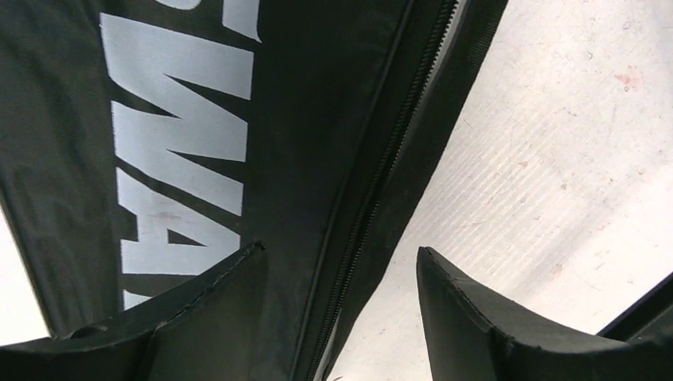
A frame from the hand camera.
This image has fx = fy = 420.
Of the surface at (472, 368) and the surface at (238, 96), the camera is closer to the surface at (472, 368).
From the lens, the surface at (205, 12) is about 5.7 inches away.
Measured from the camera, the closer of the surface at (489, 347) and the surface at (80, 232) is the surface at (489, 347).
The distance between the camera and the surface at (503, 262) comes out to 8.3 inches.
Measured from the camera, the surface at (632, 70) is 6.7 inches away.
